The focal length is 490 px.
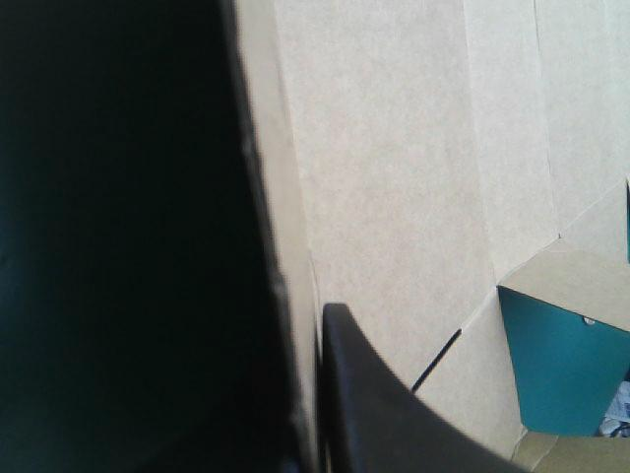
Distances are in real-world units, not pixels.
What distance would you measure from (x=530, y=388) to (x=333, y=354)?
1.009ft

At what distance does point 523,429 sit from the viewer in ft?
1.101

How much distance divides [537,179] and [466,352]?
14.7 cm

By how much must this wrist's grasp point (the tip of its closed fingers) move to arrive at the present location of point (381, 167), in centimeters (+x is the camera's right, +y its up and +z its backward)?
(3.3, 5.4, -12.2)

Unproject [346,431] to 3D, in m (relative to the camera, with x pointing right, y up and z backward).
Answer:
(0.005, -0.030, -0.068)

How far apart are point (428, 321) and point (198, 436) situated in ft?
0.714

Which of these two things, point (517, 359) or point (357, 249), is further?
point (517, 359)

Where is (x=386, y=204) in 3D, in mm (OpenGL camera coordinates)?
(38, 4, -245)

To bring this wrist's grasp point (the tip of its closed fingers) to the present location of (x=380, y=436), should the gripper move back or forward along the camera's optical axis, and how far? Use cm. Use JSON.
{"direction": "back", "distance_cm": 5.4}

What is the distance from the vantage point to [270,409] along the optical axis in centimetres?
7.3

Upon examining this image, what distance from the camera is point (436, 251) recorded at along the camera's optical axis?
273 mm

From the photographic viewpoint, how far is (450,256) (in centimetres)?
28.2

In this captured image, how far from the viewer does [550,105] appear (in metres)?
0.375

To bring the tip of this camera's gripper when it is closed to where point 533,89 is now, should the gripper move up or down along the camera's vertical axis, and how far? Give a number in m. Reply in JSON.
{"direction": "up", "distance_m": 0.121}

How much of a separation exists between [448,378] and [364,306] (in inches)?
3.35

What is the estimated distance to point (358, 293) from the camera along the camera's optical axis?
0.230 metres

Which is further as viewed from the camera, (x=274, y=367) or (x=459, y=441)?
(x=274, y=367)

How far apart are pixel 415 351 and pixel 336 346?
0.587 feet

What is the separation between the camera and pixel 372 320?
0.236 meters

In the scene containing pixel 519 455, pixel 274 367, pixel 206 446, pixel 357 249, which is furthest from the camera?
pixel 519 455

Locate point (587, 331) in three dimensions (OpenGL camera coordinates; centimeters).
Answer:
(23.1, -10.0, -41.2)

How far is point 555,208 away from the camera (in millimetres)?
378

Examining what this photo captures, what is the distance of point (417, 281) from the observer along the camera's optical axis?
0.261m

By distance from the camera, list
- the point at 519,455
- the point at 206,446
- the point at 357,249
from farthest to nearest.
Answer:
the point at 519,455, the point at 357,249, the point at 206,446

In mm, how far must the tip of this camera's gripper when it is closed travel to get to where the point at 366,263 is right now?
117

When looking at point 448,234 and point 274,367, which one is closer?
point 274,367

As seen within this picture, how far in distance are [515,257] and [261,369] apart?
0.947ft
